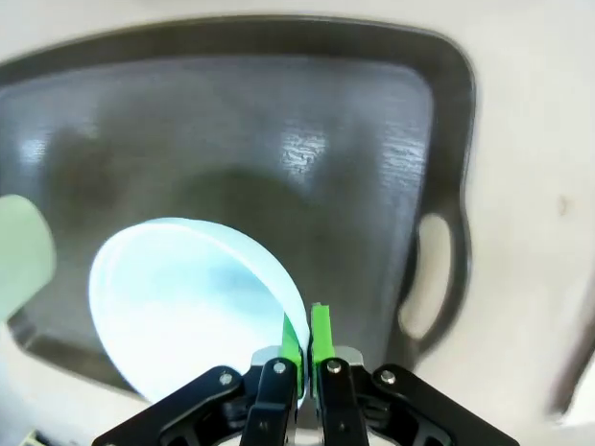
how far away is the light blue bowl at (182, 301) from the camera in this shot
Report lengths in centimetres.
16.7
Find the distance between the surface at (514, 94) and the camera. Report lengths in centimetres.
17.2
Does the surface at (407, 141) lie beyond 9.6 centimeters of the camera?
Yes
